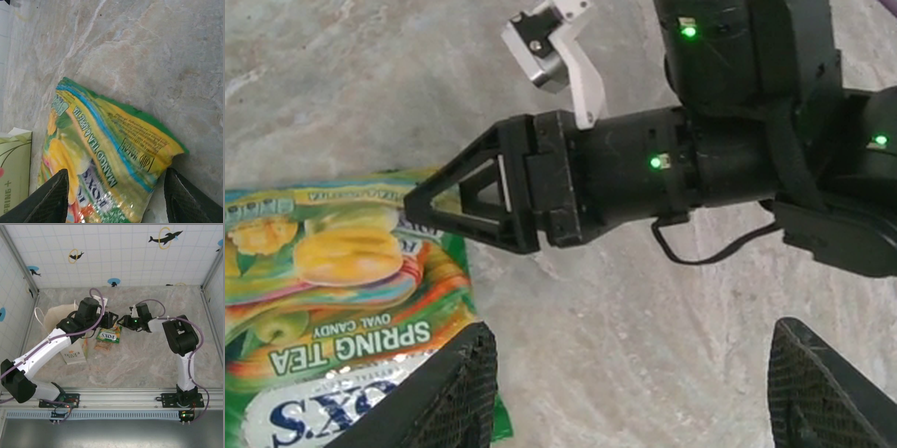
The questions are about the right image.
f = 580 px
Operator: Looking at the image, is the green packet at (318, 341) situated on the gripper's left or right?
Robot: left
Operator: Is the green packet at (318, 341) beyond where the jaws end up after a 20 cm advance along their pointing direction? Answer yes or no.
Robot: no
